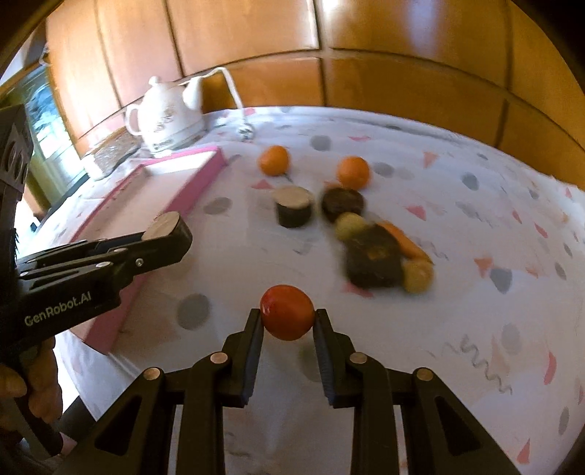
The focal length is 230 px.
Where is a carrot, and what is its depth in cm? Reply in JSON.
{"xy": [409, 249], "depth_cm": 16.7}
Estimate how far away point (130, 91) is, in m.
0.479
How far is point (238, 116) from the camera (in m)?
0.434
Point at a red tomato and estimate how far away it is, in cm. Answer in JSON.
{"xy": [287, 309], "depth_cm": 11.0}
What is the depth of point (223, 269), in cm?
18.2
